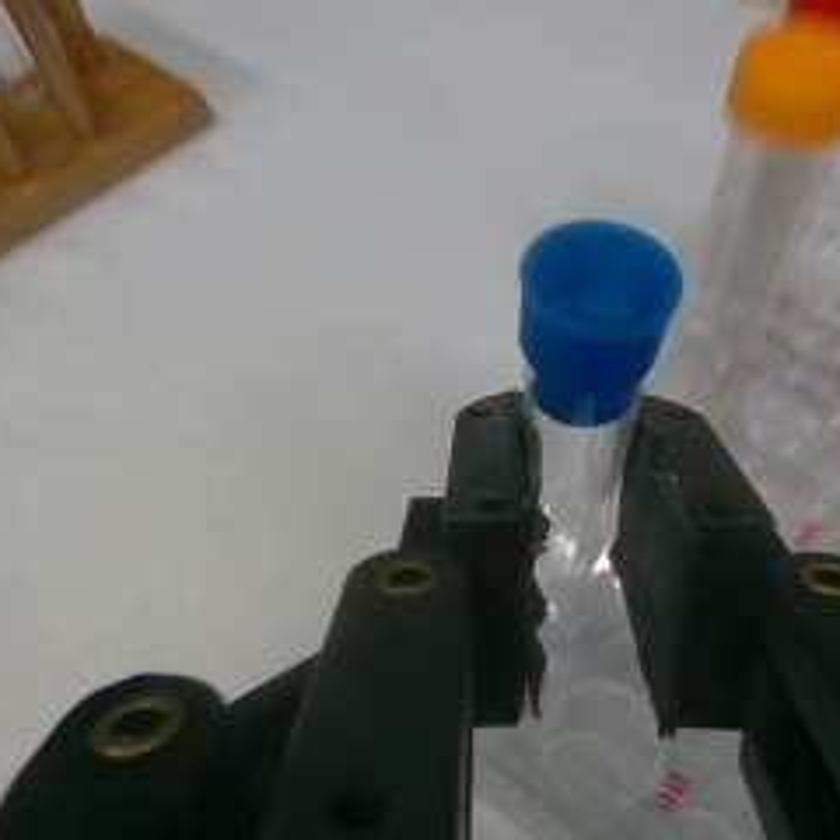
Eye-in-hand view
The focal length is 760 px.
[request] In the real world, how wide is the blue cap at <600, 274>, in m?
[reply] 0.012 metres
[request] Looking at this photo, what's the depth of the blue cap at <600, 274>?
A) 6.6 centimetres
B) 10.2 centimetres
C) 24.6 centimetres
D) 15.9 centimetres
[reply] A)
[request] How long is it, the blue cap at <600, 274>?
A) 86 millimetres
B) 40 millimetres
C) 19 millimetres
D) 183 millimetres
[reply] C)
